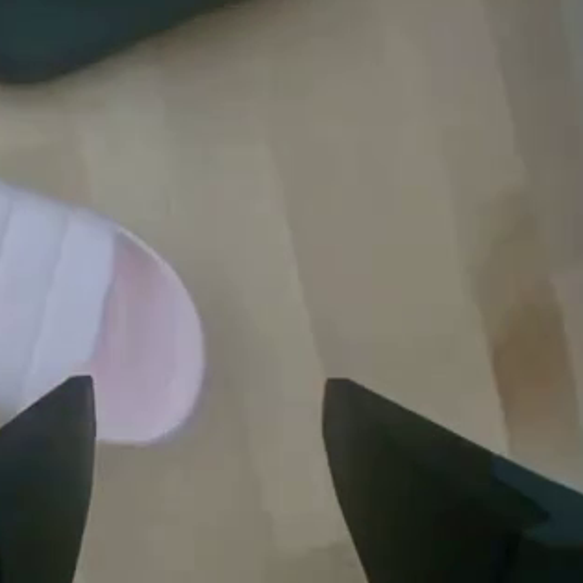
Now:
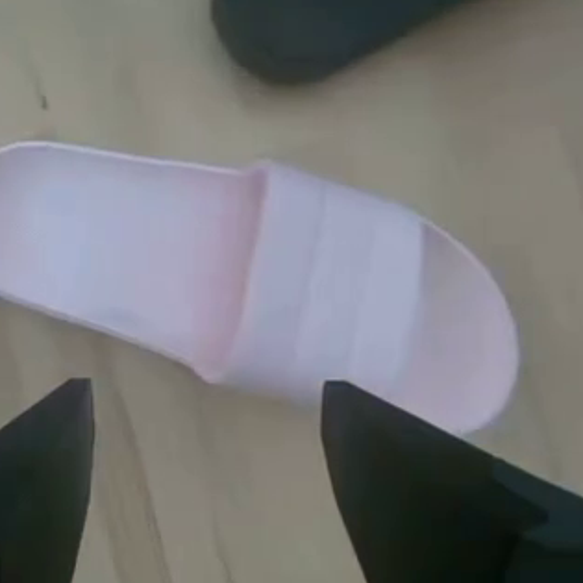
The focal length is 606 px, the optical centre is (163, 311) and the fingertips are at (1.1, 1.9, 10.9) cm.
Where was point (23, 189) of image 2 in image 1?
out of view
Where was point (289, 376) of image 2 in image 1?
out of view
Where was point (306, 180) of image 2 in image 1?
out of view
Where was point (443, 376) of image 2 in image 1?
[132, 385]
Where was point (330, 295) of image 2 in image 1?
[8, 308]
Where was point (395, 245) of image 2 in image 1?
[82, 258]
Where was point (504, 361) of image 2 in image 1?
[191, 372]
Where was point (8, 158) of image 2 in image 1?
out of view
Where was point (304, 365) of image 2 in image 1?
out of view
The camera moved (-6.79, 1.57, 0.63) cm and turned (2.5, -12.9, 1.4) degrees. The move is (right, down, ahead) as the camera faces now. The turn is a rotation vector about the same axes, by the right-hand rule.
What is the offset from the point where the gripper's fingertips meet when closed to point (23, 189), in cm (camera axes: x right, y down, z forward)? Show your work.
In image 1: out of view, so can't triangulate
Depth: about 26.6 cm
Right of the camera = (x - centre x) * depth / focal length = (23 - 163) * 26.6 / 606 = -6.1 cm
Down from the camera = (y - centre y) * depth / focal length = (189 - 311) * 26.6 / 606 = -5.4 cm
Offset = (right, down, depth) - fingertips = (-6.1, -5.4, 26.6) - (1.1, 1.9, 10.9) = (-7.2, -7.3, 15.7) cm
Between the fingers? no
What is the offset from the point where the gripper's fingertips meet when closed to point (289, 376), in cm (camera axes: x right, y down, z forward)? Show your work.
In image 1: out of view, so can't triangulate
Depth: about 22.3 cm
Right of the camera = (x - centre x) * depth / focal length = (289 - 163) * 22.3 / 606 = 4.6 cm
Down from the camera = (y - centre y) * depth / focal length = (376 - 311) * 22.3 / 606 = 2.4 cm
Offset = (right, down, depth) - fingertips = (4.6, 2.4, 22.3) - (1.1, 1.9, 10.9) = (3.5, 0.5, 11.4) cm
Between the fingers? no
